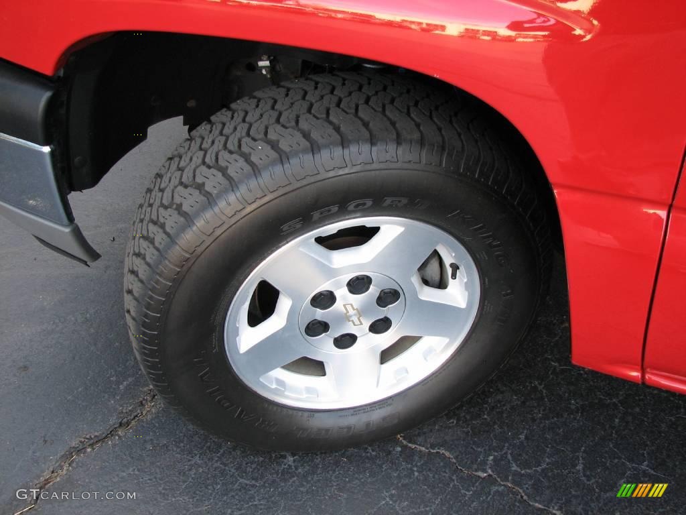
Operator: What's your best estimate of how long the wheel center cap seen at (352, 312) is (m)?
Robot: 0.199 meters
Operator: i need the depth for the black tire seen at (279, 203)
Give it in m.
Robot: 1.618 meters
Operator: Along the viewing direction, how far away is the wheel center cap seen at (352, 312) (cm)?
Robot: 183.0 centimeters
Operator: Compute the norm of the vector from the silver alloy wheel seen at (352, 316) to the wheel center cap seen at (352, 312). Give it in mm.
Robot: 11 millimeters
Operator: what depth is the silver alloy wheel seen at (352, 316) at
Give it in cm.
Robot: 183.8 centimeters
